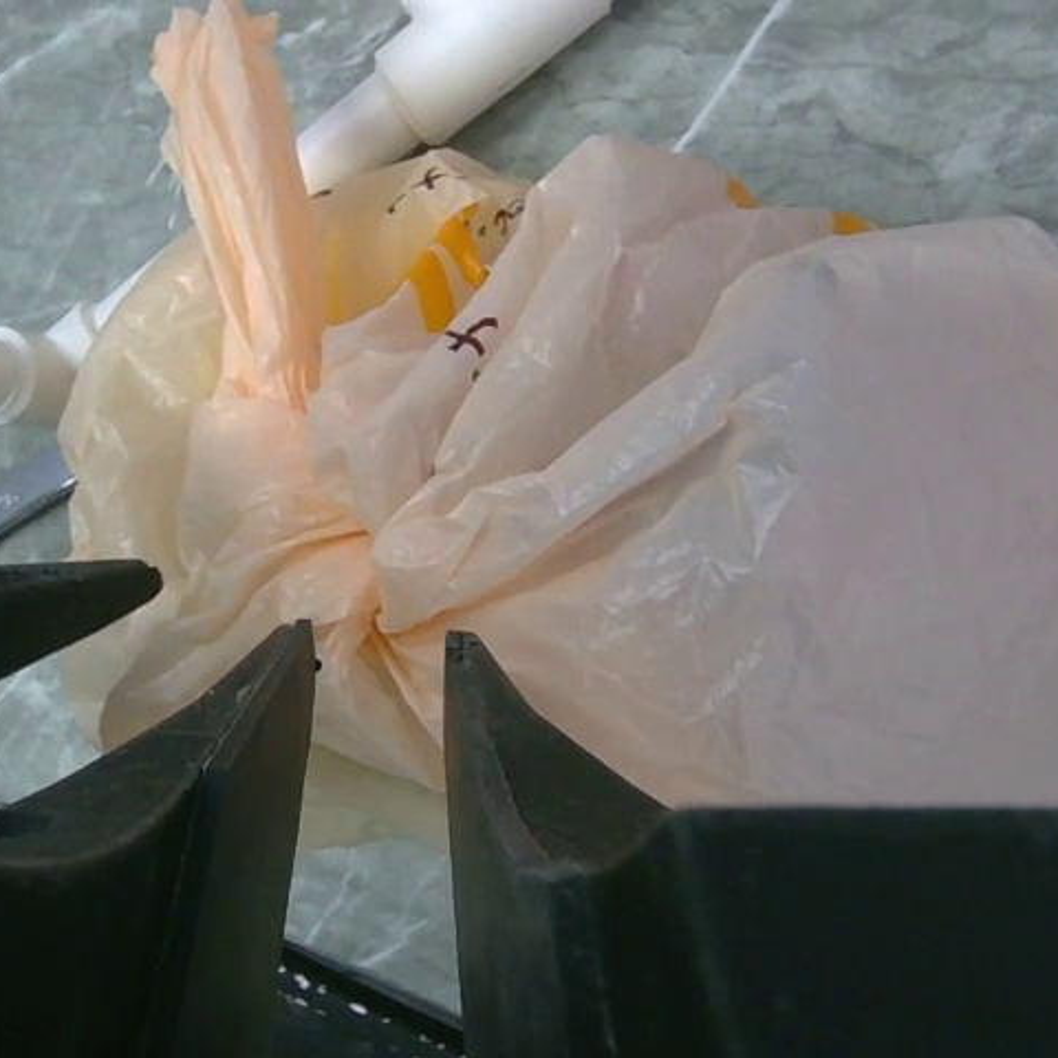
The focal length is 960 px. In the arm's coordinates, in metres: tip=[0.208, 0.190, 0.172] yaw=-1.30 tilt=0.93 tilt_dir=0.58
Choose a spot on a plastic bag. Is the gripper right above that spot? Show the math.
Plastic bag: pixel (675, 439)
Spot straight below the gripper: (412, 633)
Offset right in the picture ~ 0.043 m
Offset up in the picture ~ 0.033 m
Picture right, in the arm's axes = (cos(yaw), sin(yaw)) = (cos(-1.30), sin(-1.30)) = (0.267, -0.964)
Picture up, in the arm's axes = (-sin(yaw), cos(yaw)) = (0.964, 0.267)
Move = offset right * picture right + offset up * picture up = 0.043 * (0.267, -0.964) + 0.033 * (0.964, 0.267) = (0.043, -0.033) m
Goal = tip + move = (0.208, 0.190) + (0.043, -0.033) = (0.251, 0.157) m
Length of the move = sqrt(0.043**2 + (-0.033)**2) = 0.054 m
Lined up (within 0.02 m)? 0.054 >= 0.02, so no
